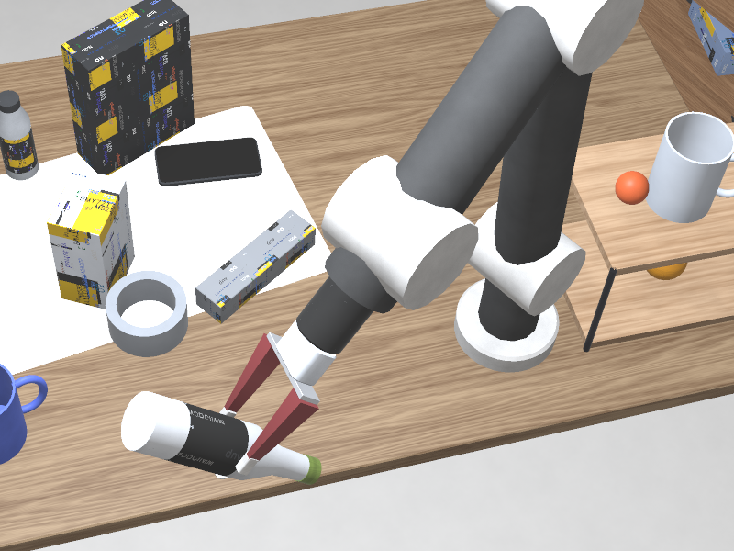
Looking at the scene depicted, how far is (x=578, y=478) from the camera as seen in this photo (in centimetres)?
259.0

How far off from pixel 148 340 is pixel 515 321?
0.467 meters

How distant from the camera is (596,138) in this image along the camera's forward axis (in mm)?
2085

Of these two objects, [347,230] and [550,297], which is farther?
[550,297]

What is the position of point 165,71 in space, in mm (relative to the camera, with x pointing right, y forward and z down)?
(-276, 1919, -280)

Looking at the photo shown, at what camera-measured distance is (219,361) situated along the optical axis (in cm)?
181.2

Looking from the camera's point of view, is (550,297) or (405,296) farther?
(550,297)

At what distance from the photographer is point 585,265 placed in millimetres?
1926

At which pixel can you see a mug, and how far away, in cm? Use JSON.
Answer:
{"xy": [16, 411], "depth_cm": 166.4}

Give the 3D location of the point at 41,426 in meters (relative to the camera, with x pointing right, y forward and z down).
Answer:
(-0.405, 1.740, 0.188)

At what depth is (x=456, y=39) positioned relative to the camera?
2.189m

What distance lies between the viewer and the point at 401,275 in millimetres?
1301

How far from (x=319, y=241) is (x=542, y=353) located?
35.1cm

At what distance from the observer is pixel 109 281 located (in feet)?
5.936

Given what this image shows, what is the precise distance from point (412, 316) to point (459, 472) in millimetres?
780

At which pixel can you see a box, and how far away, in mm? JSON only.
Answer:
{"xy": [91, 237], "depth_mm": 1723}

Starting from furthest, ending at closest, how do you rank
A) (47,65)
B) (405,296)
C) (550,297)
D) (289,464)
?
(47,65)
(550,297)
(289,464)
(405,296)

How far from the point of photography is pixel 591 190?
70.49 inches

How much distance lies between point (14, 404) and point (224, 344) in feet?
0.974
